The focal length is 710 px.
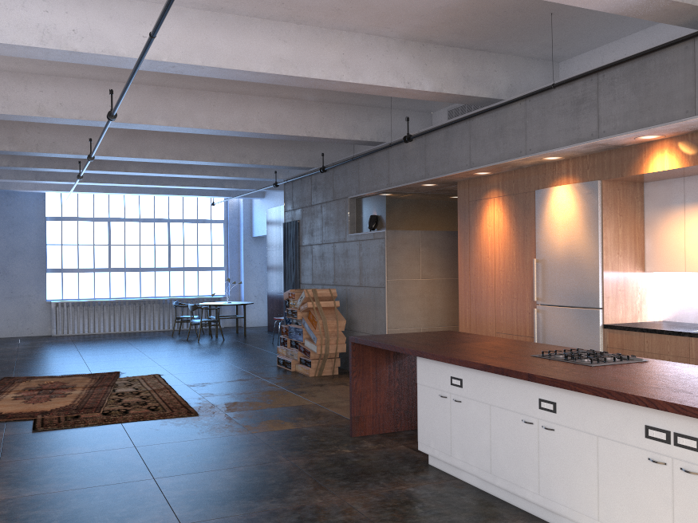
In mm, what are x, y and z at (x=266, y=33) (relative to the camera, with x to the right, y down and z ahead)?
(-774, -2146, 6700)

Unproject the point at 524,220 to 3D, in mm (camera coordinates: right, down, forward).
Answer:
(1963, -459, 7847)

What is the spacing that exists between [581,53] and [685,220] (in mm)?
2361

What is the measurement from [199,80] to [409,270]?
3.80 metres

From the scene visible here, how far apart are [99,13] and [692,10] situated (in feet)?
15.6

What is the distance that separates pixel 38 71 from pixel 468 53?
4.99 meters

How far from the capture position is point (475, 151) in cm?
787

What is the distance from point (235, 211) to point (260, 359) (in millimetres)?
8102

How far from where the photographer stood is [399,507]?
475 centimetres

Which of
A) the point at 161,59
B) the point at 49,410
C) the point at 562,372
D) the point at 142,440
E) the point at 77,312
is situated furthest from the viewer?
the point at 77,312

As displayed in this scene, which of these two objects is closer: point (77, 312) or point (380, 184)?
point (380, 184)

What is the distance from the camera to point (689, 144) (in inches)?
230

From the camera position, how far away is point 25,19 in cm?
587

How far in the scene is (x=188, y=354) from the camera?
13556mm

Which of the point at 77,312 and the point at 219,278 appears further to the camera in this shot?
the point at 219,278

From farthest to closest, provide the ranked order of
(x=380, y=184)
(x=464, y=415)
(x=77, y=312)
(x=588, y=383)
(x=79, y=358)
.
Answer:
1. (x=77, y=312)
2. (x=79, y=358)
3. (x=380, y=184)
4. (x=464, y=415)
5. (x=588, y=383)

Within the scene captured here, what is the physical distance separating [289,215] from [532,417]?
381 inches

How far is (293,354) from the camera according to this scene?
11.2 metres

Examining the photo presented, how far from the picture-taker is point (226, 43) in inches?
258

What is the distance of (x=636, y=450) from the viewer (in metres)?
3.67

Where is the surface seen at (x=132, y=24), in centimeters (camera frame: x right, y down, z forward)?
(-188, -206, 621)

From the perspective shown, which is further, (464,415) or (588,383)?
(464,415)

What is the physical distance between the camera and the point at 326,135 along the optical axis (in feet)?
33.0
